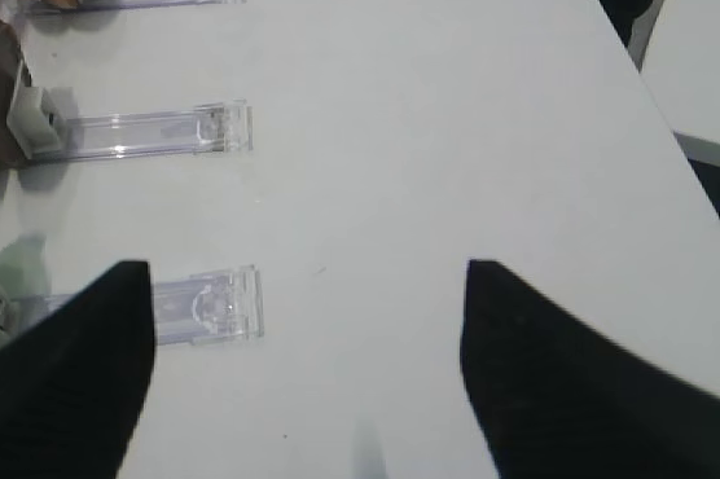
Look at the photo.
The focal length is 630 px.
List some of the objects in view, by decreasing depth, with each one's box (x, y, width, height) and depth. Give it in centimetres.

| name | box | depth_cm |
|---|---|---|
| clear plastic rail | [31, 101, 222, 62] | 41.7 |
| clear plastic rail | [14, 267, 250, 77] | 34.1 |

